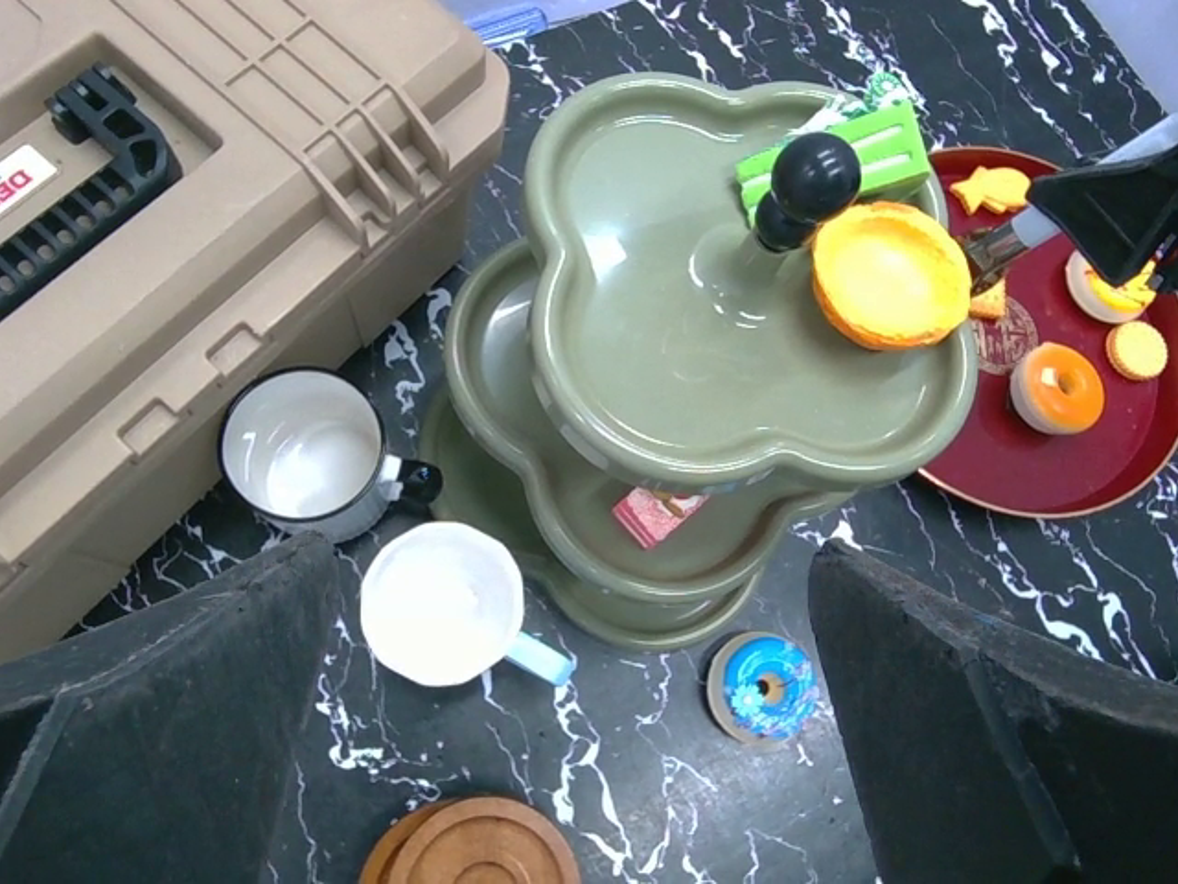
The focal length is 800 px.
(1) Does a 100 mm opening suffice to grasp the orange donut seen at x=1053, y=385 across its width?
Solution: Yep
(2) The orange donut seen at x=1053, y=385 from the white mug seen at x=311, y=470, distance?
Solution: 516 mm
